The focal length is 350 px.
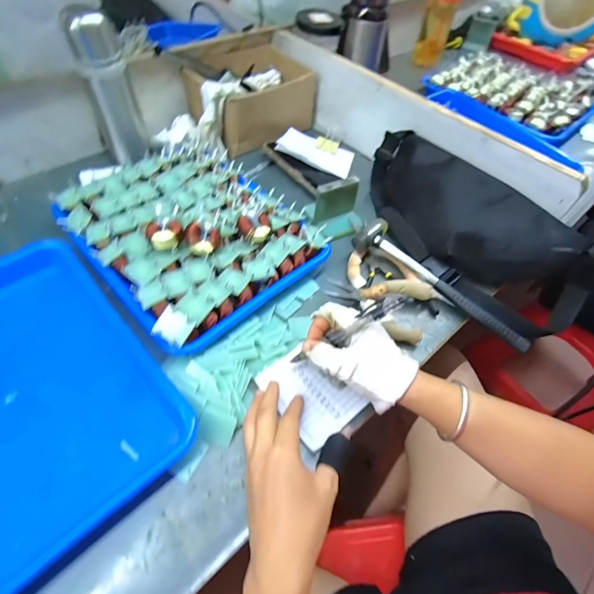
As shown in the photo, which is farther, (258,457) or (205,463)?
(205,463)

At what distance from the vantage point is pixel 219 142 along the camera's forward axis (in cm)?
59.1

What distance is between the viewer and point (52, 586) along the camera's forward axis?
0.848ft

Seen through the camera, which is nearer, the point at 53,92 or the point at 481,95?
the point at 53,92

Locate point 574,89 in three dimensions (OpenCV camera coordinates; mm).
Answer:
(637, -476, 794)

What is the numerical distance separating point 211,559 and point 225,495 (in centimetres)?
4.6

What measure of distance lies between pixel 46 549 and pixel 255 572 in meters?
0.162

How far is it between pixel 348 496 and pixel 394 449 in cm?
14.9

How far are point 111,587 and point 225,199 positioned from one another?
16.58 inches

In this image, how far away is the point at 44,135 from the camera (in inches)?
21.27

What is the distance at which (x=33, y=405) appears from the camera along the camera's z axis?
0.355m

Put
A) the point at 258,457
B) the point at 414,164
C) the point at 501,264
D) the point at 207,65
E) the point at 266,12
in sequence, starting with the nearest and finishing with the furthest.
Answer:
the point at 258,457, the point at 501,264, the point at 414,164, the point at 207,65, the point at 266,12

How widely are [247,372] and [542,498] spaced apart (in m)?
0.290

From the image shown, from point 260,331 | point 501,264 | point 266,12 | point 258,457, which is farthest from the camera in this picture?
point 266,12

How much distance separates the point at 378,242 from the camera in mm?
469

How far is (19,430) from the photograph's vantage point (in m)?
0.336

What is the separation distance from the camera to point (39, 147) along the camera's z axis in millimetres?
539

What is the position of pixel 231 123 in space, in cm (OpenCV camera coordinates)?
(-10.8, -28.6, 57.1)

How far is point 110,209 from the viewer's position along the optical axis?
454 mm

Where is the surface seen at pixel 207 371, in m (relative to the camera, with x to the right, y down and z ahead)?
(-0.092, 0.077, 0.356)

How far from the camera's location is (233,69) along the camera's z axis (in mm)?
653

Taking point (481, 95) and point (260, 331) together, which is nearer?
point (260, 331)

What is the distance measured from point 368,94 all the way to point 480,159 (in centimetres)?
21.5
